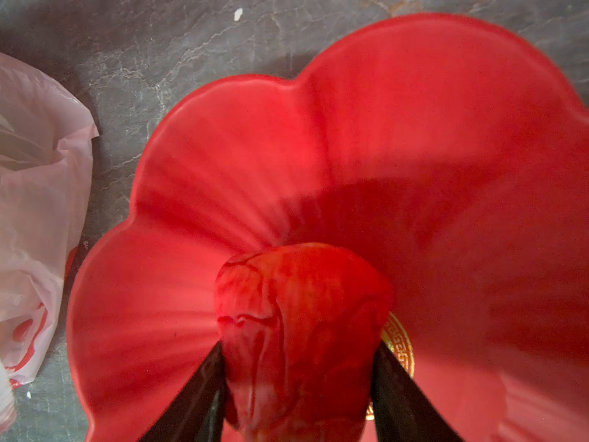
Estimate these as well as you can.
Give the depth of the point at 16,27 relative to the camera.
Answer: 20.5 cm
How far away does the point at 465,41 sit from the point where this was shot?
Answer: 7.6 cm
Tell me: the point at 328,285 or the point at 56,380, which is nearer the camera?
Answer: the point at 328,285
